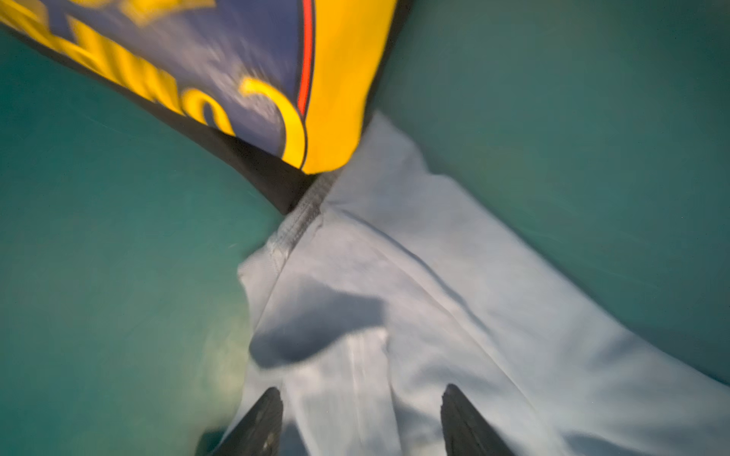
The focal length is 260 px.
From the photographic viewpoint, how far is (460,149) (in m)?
0.15

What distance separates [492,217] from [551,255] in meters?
0.04

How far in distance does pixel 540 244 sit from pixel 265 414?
0.539ft

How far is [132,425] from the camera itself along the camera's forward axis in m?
0.17

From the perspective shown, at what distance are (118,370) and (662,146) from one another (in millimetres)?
356

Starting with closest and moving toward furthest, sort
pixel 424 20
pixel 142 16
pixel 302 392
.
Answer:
pixel 142 16 < pixel 424 20 < pixel 302 392

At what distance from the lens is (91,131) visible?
0.15 m

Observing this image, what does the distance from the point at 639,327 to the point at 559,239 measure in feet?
0.25

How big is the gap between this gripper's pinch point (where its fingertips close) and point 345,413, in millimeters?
82

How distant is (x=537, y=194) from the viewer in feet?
0.49

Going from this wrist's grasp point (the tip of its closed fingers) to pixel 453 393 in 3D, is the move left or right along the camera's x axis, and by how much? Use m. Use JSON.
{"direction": "right", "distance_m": 0.032}

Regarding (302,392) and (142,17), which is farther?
(302,392)

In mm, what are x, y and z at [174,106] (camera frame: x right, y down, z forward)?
(-69, -47, 94)

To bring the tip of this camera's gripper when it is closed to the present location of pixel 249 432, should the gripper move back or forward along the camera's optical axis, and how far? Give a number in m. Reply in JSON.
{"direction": "back", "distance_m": 0.024}

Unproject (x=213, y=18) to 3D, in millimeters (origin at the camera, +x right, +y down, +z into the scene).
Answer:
(-42, -59, 72)

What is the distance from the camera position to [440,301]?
0.16 m

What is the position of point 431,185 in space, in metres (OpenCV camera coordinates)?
(0.041, -0.031, 0.149)

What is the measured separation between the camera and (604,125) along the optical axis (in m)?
0.14

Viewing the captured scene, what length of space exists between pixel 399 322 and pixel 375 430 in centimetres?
6.6

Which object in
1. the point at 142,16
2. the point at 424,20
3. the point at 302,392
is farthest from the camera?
the point at 302,392

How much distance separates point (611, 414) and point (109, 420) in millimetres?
334

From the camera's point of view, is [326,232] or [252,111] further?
[326,232]

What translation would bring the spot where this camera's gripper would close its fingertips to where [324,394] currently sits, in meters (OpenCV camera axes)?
(-0.022, 0.037, 0.065)

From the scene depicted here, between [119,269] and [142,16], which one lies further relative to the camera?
[119,269]

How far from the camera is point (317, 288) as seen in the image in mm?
157

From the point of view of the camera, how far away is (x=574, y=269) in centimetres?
15.6

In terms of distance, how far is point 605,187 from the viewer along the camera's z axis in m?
0.15
